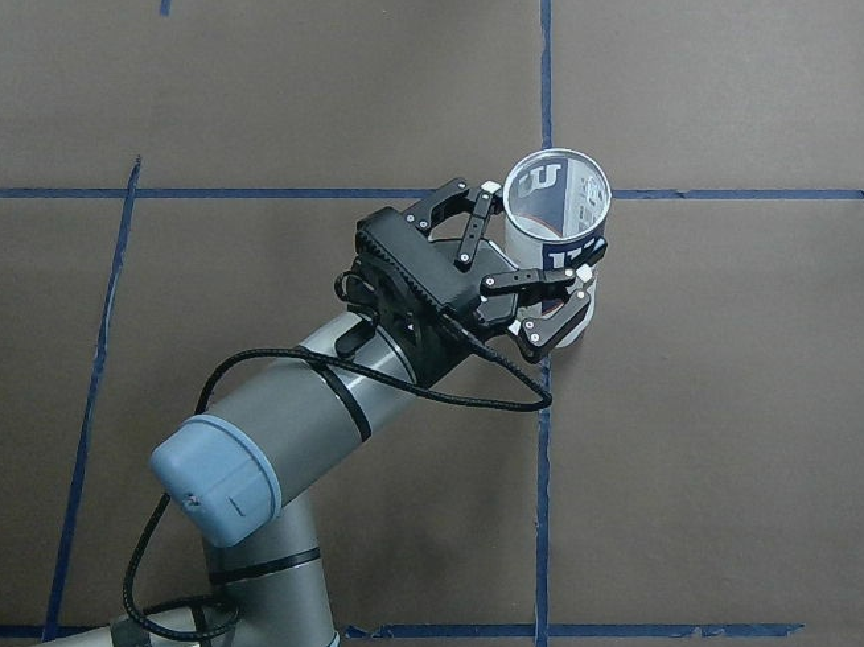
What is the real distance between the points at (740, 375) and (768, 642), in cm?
22.6
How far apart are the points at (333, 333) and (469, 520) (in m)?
0.28
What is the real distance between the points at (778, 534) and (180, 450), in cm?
49.2
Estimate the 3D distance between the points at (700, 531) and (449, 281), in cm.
37.2
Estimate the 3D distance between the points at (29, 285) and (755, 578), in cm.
70.6
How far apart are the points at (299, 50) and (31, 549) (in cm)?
52.9
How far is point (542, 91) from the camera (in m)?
0.94
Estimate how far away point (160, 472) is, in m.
0.53
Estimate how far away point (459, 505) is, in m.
0.79
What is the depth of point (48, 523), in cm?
78.4
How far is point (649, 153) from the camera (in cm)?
91.2
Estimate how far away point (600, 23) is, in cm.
97.1
